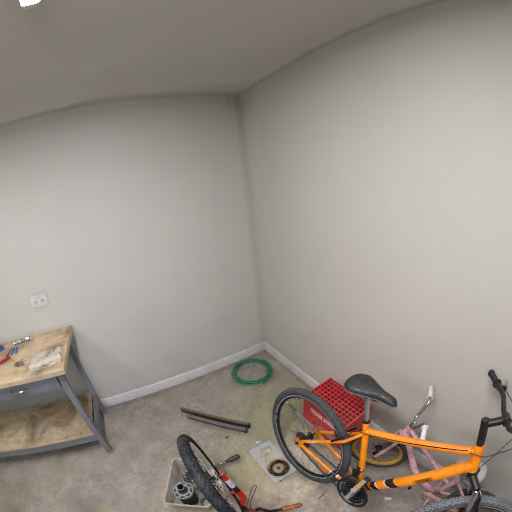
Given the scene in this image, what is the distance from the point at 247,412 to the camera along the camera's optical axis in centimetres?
187.3

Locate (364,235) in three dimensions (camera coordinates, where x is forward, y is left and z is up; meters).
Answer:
(1.321, -0.574, 0.108)

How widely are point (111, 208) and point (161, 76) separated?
98.8 cm

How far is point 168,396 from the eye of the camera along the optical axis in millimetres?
2081

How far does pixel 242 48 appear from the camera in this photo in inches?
45.66

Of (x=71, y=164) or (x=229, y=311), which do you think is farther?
(x=229, y=311)

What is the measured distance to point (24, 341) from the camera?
1381mm

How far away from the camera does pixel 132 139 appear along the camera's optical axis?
1.680 m

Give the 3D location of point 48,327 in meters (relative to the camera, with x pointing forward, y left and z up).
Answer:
(1.573, 1.618, -0.558)

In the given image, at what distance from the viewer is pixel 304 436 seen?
1236 millimetres

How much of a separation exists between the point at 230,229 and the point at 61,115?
1.672m

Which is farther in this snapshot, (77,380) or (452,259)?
(77,380)

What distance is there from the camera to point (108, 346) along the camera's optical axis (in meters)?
1.863

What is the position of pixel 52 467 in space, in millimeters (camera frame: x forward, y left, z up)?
(1136, 1574, -1636)

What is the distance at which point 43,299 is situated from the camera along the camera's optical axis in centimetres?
152.2

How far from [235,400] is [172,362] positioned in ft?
2.172

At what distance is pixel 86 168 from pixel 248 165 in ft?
4.278

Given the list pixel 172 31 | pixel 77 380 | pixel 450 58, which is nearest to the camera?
pixel 450 58

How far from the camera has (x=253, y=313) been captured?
2545mm

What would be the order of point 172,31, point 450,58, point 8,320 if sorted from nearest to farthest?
point 450,58 < point 172,31 < point 8,320

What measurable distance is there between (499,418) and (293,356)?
186.4cm

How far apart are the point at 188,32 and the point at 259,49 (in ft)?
1.491

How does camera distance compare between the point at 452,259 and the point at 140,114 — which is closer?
the point at 452,259
